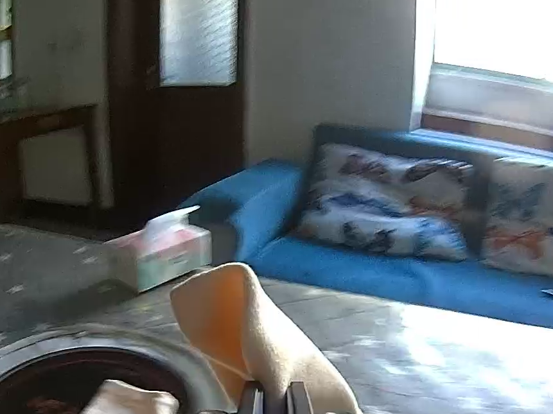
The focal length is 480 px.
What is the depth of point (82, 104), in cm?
250.1
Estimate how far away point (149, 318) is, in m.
0.57
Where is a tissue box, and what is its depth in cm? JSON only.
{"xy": [142, 260], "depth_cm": 60.2}
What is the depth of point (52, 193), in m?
2.83
